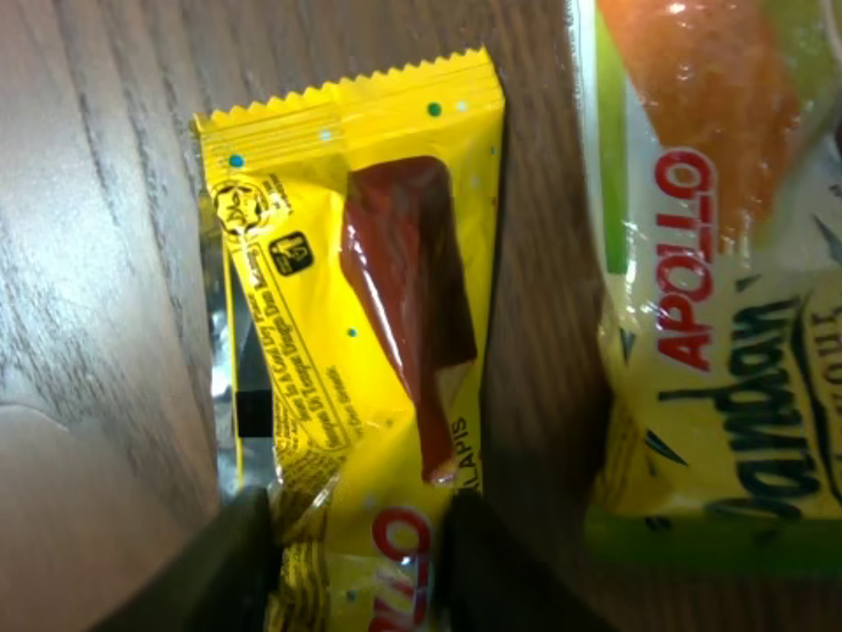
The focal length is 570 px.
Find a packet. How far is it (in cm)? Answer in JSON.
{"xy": [353, 167], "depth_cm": 9.0}
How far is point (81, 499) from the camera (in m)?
0.116
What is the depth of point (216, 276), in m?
0.103
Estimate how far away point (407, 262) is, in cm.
8.7
